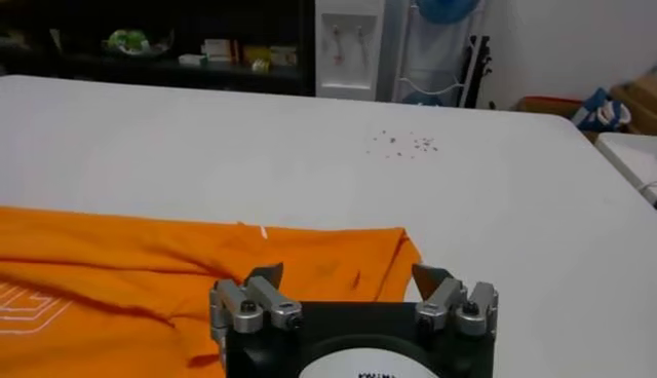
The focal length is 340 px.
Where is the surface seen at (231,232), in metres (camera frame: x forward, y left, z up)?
(0.387, 0.114, -0.043)

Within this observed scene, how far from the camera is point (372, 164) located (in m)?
0.511

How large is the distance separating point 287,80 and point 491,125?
1.330 metres

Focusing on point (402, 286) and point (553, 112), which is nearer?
point (402, 286)

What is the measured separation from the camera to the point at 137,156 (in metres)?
0.511

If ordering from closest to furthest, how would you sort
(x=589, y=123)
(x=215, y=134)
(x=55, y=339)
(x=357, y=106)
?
1. (x=55, y=339)
2. (x=215, y=134)
3. (x=357, y=106)
4. (x=589, y=123)

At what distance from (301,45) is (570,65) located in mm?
1406

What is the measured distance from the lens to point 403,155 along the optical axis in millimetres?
530

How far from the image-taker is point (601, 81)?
177.9cm

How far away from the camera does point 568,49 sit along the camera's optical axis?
5.630ft

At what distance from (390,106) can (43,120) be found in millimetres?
630

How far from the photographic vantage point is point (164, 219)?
405 mm

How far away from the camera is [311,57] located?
1764mm

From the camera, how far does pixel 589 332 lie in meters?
0.309

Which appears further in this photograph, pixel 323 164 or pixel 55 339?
pixel 323 164

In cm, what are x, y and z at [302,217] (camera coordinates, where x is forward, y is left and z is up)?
(41.9, 3.5, -2.7)

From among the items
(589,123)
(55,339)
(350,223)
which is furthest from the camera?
(589,123)

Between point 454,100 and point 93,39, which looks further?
point 93,39

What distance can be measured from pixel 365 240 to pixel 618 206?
0.349 m

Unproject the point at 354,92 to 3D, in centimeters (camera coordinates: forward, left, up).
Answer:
(165.7, -11.6, 49.9)

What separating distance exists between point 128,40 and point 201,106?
1.531 metres

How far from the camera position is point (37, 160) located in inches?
19.46

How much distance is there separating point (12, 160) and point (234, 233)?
38.5 centimetres
